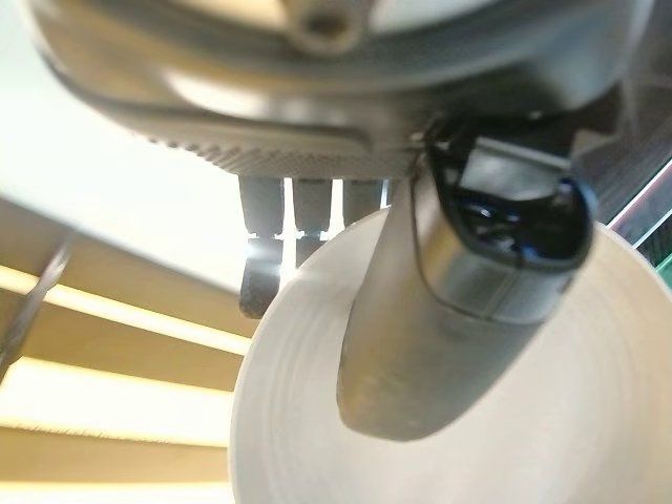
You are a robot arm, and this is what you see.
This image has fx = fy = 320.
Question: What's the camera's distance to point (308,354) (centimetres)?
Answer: 12.4 centimetres.

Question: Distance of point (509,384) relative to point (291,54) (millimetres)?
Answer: 158 millimetres.

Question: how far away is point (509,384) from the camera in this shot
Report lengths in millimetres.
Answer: 149 millimetres.

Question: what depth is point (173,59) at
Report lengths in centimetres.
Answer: 4.4 centimetres.

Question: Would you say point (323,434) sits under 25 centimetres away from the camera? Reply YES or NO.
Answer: YES.

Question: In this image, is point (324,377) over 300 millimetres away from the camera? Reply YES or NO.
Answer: NO.

